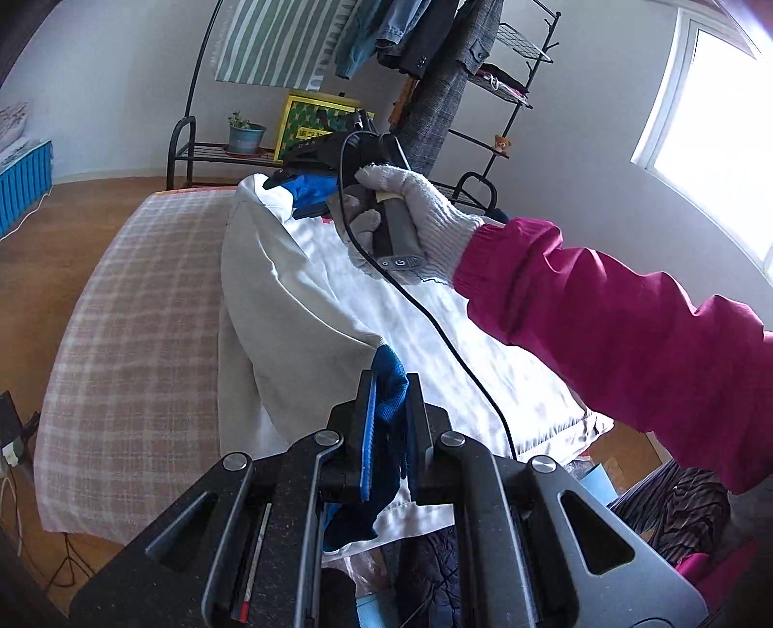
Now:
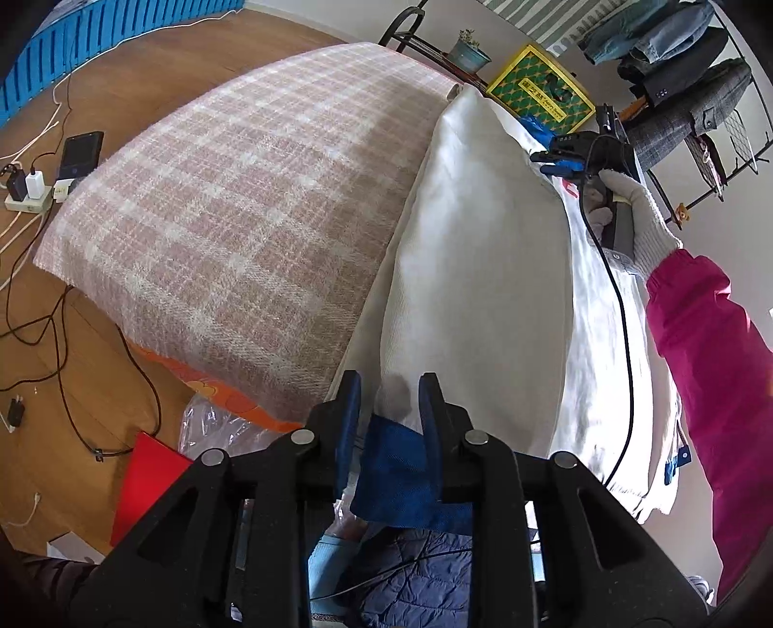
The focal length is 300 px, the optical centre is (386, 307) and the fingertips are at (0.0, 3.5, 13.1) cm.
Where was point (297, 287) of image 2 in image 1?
[181, 431]
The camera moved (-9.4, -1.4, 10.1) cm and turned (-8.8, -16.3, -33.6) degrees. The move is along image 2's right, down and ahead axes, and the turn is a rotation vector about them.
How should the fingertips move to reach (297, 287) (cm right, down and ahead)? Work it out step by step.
Match in image 1: (181, 431)
Lens distortion: too large to triangulate
Estimated depth ≈ 16.3 cm
Right of the camera ≈ -5.0 cm
Down from the camera ≈ -1.2 cm
Offset = (right, down, depth) - fingertips = (-5.0, -1.2, 16.3) - (0.0, 3.5, 13.1) = (-5.0, -4.7, 3.2) cm
Between the fingers? no
